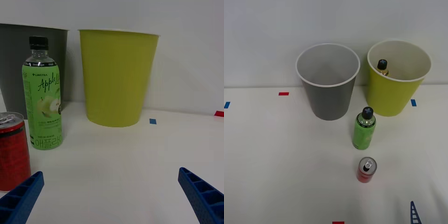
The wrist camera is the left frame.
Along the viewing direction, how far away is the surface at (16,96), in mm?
Its depth is about 454 mm.
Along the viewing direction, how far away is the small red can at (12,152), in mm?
Its depth is about 234 mm.
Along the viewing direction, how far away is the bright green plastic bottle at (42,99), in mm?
Its depth is about 320 mm.
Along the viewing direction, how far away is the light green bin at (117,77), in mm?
Its depth is about 428 mm.
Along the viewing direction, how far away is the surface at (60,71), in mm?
Its depth is about 498 mm.
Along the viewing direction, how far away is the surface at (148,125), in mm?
Its depth is about 514 mm.
